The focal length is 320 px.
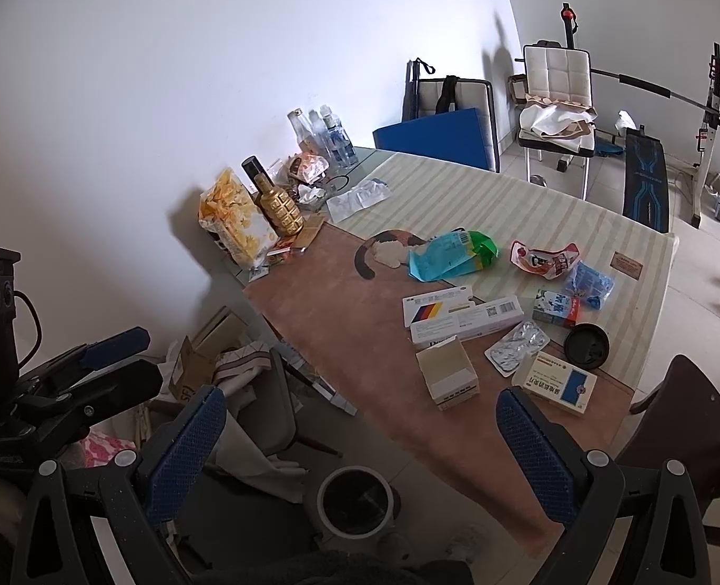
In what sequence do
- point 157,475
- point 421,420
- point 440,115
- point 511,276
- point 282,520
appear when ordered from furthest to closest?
point 440,115, point 282,520, point 511,276, point 421,420, point 157,475

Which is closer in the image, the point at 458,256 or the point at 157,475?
the point at 157,475

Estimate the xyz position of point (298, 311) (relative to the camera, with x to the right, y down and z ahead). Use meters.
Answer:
(-0.146, 0.046, 0.768)

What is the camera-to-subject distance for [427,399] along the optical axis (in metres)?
0.529

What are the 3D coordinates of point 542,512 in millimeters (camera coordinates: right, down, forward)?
(271, 326, 340)

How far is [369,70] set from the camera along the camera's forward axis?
1.096m

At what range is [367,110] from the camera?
1187mm

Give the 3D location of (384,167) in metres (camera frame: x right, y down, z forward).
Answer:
(0.082, -0.420, 1.026)

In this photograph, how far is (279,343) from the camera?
1131mm

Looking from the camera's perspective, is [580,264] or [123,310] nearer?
[580,264]

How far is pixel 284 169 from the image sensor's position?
3.544ft

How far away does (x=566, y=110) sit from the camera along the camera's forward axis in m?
1.251

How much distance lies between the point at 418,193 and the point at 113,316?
3.440 ft

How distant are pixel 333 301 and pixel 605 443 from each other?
0.629 meters

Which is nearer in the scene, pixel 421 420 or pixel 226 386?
pixel 421 420

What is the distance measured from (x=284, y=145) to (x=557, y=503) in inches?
46.39

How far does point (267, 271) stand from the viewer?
0.906 meters

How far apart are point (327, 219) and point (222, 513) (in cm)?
95.1

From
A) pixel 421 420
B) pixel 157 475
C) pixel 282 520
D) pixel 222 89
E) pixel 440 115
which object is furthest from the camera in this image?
pixel 440 115

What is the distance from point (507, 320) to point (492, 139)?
3.194 ft

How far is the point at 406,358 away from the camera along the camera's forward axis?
23.35 inches

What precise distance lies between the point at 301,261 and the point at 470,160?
849 millimetres

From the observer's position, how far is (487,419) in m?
0.467
